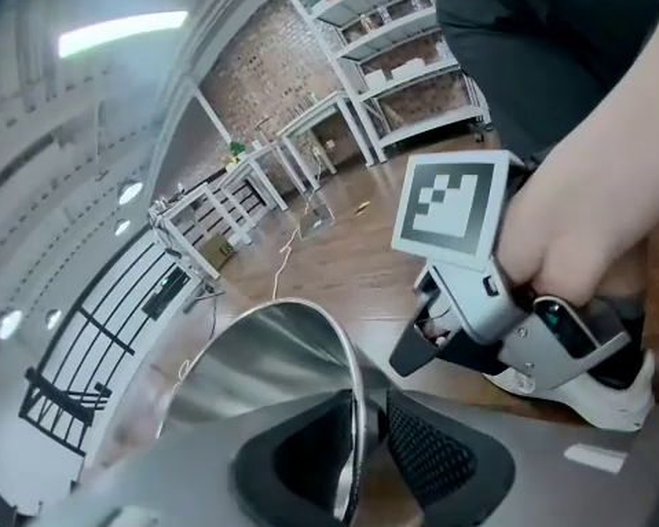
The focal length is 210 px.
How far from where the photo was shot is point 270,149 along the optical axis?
235.6 cm

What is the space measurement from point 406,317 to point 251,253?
1592 millimetres

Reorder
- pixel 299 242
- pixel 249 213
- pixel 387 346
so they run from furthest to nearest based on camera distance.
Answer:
pixel 249 213 > pixel 299 242 > pixel 387 346

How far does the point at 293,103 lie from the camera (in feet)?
7.583

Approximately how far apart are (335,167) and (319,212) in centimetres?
163.0

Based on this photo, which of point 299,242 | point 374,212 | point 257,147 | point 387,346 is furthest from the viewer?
point 257,147

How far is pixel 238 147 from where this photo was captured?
7.493 ft

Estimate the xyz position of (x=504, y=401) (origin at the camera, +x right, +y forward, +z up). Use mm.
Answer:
(254, 197, -202)

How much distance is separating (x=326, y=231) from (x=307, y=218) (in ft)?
1.158

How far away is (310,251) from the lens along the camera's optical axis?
1.033 metres

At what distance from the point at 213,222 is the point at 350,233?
2600 mm

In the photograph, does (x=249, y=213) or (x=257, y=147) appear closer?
(x=257, y=147)

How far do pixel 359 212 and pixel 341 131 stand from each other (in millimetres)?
1808

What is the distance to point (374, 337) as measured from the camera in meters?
0.436

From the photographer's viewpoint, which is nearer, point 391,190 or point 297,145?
point 391,190

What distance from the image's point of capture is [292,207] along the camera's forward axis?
7.687 ft

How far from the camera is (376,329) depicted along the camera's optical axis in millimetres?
452

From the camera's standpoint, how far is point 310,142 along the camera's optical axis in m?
2.554

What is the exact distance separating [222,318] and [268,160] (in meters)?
2.725

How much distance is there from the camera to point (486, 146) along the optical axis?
3.094 ft

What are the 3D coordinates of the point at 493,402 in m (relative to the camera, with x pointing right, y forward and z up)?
(0.241, 0.207, -0.207)

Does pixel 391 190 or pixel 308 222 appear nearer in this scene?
pixel 391 190

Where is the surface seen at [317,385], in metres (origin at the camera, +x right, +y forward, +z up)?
(-0.015, 0.178, -0.115)
